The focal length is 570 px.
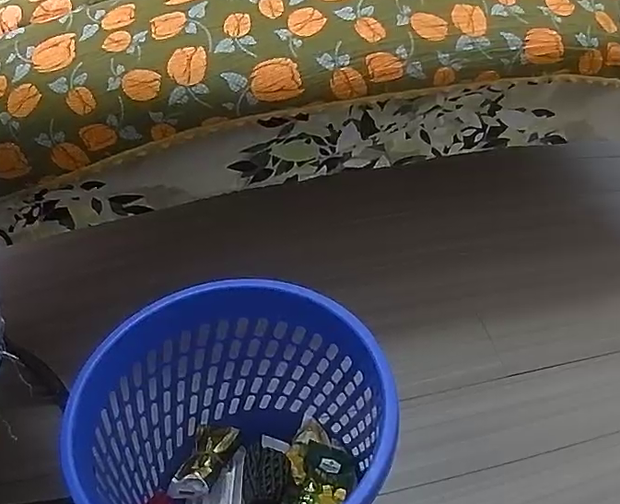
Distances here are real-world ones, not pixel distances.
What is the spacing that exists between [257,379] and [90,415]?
7.09 inches

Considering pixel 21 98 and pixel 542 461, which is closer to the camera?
pixel 21 98

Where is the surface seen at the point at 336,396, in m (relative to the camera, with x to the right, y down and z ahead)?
(0.024, 0.131, 0.502)

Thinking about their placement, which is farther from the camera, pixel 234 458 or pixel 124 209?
pixel 124 209

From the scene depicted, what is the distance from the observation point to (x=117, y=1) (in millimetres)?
553

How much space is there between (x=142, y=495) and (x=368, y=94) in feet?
1.49

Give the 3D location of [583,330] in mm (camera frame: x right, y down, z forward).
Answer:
(384, 93, 726)

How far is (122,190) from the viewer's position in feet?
2.30

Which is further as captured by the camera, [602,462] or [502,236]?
[502,236]

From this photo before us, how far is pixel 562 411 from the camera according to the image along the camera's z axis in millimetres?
634

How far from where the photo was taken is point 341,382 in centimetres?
48.4

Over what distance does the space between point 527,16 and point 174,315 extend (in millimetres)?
486

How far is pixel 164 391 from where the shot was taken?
502mm

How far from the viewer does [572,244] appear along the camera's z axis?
854 mm

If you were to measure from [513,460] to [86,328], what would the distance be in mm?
618

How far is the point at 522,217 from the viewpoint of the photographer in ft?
2.97

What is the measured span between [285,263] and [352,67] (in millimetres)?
376

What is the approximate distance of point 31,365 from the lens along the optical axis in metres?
0.72

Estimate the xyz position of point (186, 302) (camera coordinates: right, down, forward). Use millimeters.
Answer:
(-103, 41, 468)

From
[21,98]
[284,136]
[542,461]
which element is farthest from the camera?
[284,136]

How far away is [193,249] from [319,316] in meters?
0.48

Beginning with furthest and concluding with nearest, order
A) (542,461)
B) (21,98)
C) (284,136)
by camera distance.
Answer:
(284,136) > (542,461) > (21,98)

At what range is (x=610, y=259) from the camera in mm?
828
